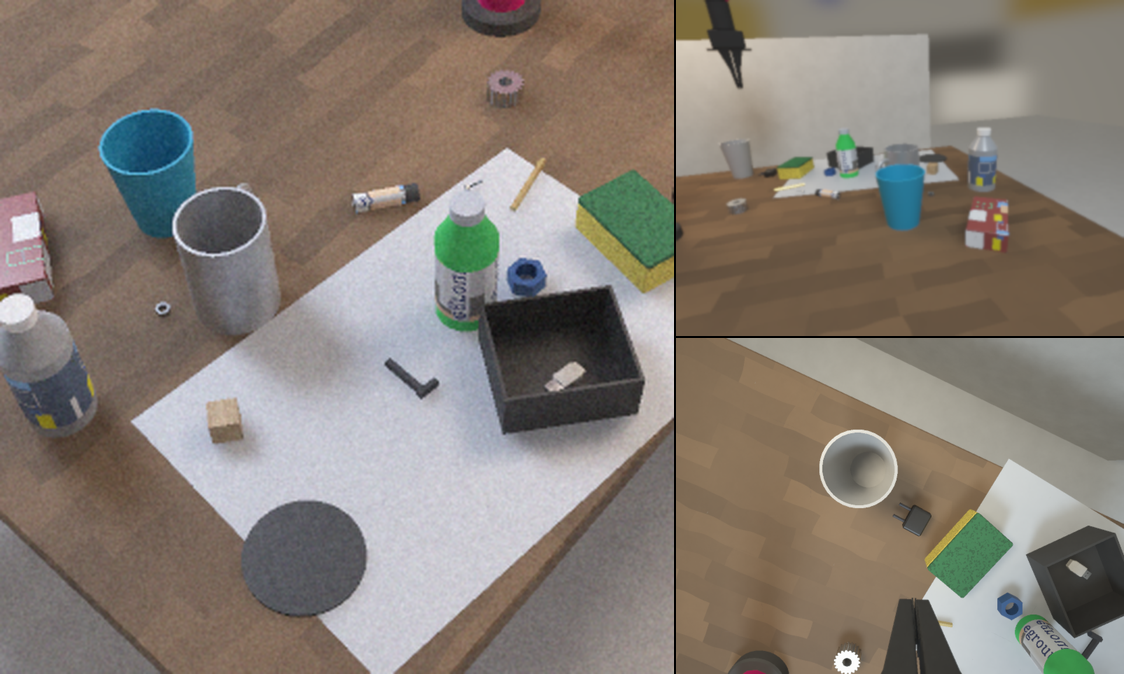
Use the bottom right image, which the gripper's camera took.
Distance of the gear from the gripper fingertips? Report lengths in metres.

The fingertips are 0.35 metres from the gear.

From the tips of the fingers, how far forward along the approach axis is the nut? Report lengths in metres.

Roughly 0.24 metres ahead of the tips.

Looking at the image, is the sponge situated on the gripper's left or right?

Right, as far as I can tell.

